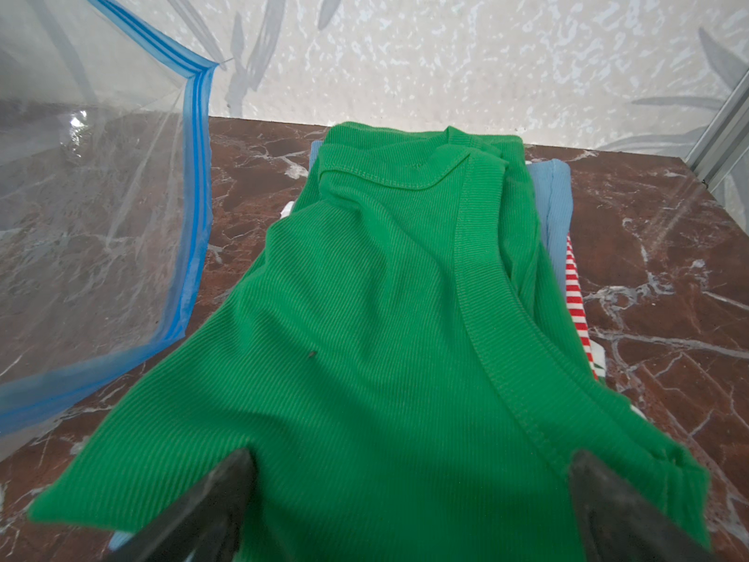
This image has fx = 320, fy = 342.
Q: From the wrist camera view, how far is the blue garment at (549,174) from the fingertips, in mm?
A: 226
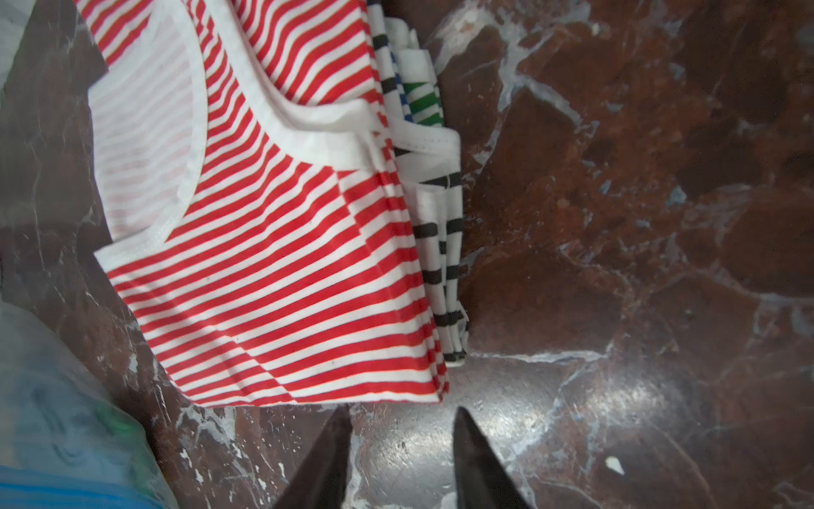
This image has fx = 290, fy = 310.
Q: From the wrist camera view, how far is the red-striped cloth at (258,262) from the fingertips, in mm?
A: 109
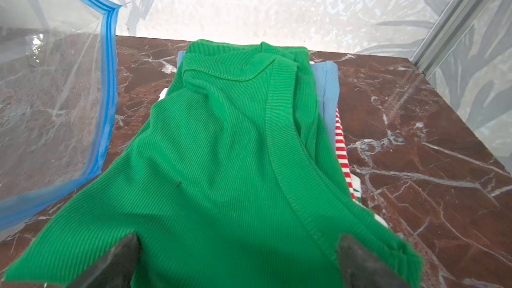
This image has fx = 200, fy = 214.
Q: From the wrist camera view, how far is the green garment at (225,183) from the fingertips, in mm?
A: 49
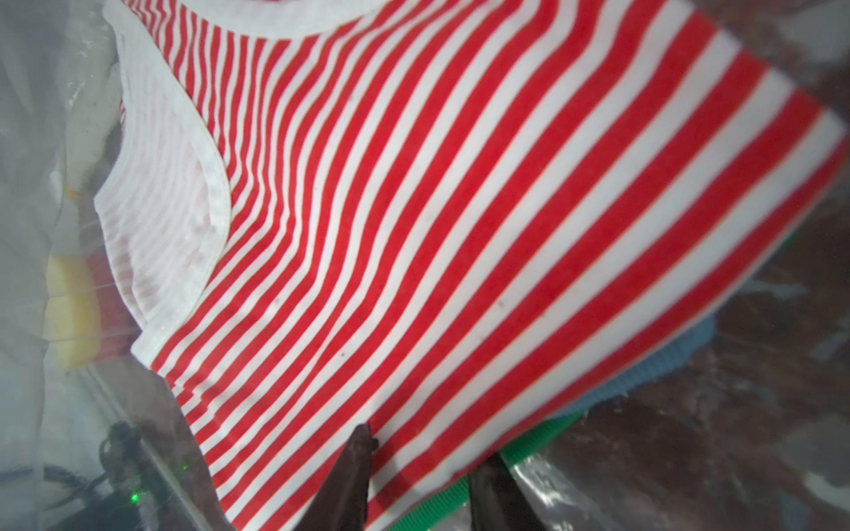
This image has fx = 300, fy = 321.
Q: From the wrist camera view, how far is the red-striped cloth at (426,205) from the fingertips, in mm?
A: 68
